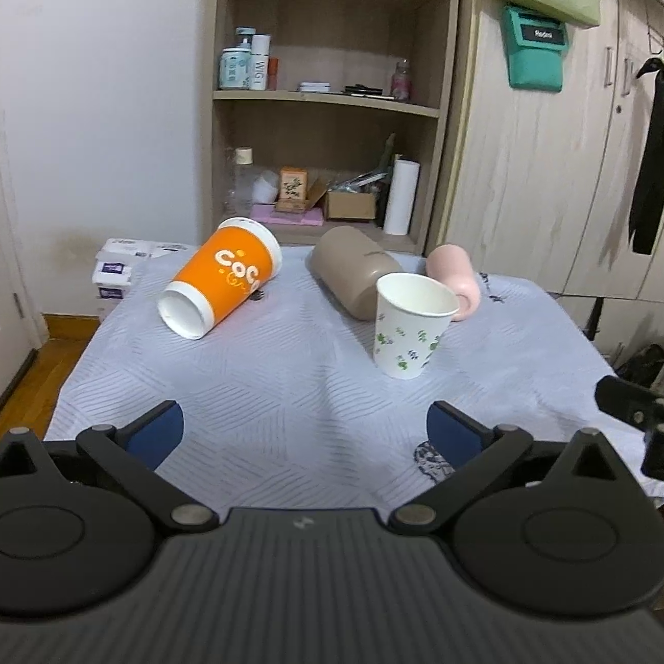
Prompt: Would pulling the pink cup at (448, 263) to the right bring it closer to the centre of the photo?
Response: no

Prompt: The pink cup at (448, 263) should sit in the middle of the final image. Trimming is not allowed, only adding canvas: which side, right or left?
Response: right

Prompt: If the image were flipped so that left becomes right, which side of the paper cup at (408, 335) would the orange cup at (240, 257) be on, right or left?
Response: right

